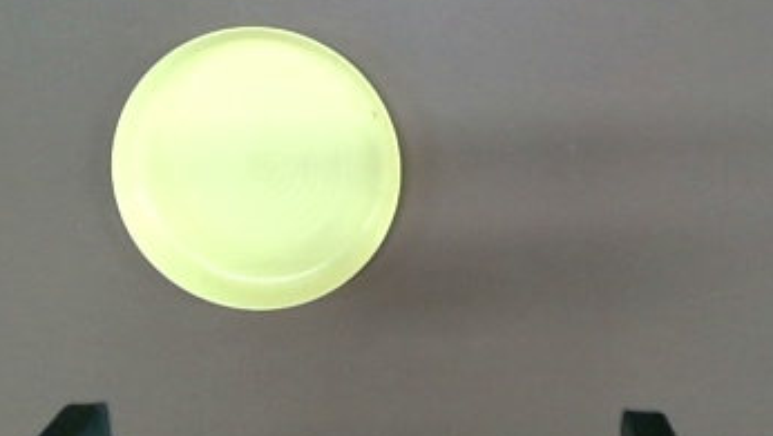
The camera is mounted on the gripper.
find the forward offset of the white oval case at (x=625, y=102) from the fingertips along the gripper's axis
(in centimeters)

I can't find the white oval case in this picture.

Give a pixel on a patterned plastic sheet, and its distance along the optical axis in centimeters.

I'd need a view that shows the patterned plastic sheet, and this one doesn't.

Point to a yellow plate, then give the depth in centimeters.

(x=258, y=164), 56.7 centimeters

